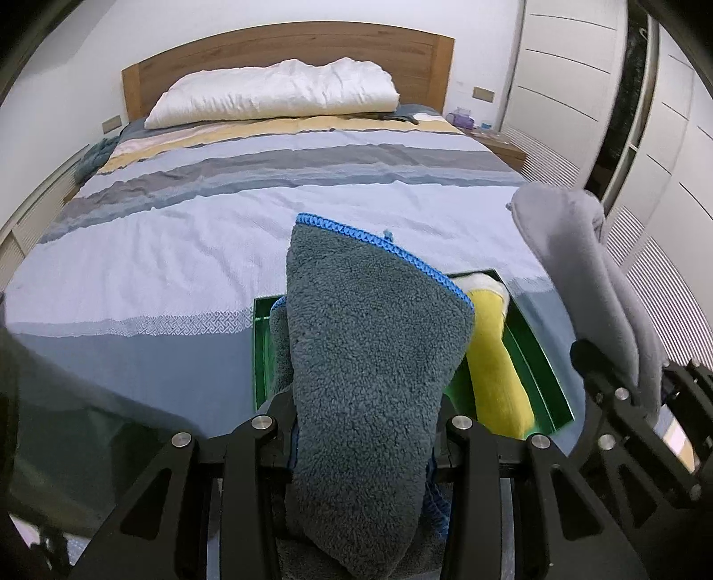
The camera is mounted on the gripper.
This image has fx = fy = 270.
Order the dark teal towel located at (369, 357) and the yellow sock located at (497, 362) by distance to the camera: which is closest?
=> dark teal towel
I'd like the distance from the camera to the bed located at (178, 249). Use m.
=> 0.342
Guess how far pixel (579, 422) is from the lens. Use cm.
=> 21.2
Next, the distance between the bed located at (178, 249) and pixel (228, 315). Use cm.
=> 16.8
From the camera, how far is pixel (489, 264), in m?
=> 0.365
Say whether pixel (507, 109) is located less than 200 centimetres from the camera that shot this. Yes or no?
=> Yes
